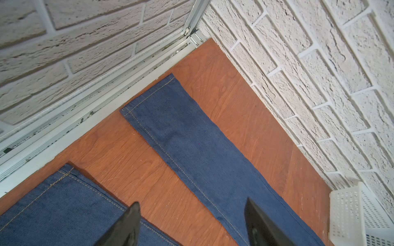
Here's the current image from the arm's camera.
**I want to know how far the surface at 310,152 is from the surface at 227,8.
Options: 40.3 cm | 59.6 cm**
59.6 cm

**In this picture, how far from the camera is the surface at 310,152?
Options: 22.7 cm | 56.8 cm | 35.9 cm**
56.8 cm

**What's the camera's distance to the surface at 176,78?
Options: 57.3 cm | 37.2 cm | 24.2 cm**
37.2 cm

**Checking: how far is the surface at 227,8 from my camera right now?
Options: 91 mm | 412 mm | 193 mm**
412 mm

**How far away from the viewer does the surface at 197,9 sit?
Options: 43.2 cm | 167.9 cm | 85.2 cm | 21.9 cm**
43.2 cm

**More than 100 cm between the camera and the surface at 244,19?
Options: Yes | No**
No

